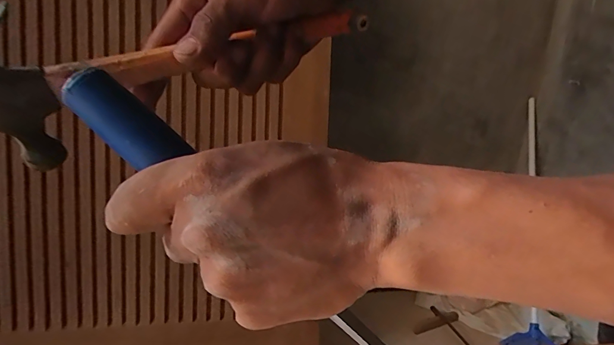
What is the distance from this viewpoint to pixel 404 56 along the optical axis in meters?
1.154

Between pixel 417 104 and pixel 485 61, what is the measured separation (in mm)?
273

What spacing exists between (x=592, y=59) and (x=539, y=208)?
120.8cm

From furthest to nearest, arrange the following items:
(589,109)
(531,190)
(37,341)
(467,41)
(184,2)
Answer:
(467,41)
(589,109)
(37,341)
(184,2)
(531,190)

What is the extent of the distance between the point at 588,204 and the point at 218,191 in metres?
0.145

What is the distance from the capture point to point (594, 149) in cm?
99.9

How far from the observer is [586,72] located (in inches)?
41.50

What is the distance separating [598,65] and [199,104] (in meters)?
1.199

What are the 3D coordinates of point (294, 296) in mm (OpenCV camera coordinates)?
(-5, 54, 163)

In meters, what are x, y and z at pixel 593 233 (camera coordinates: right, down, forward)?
(0.107, 0.023, 0.132)

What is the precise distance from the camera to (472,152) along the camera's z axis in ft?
4.248

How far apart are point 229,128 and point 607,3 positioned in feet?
3.955

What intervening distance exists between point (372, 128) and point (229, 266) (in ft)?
3.511

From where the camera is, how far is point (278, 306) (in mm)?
162

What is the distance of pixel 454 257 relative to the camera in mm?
154

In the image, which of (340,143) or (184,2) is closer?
(184,2)

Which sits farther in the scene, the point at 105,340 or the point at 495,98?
the point at 495,98

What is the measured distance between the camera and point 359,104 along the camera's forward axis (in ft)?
3.746

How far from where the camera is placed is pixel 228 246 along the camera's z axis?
15.1cm

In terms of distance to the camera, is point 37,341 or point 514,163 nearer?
point 37,341

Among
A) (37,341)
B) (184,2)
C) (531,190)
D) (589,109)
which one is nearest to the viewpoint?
(531,190)

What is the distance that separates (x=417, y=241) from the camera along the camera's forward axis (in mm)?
160

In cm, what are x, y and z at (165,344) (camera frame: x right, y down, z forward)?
(-30.4, 37.3, 82.6)
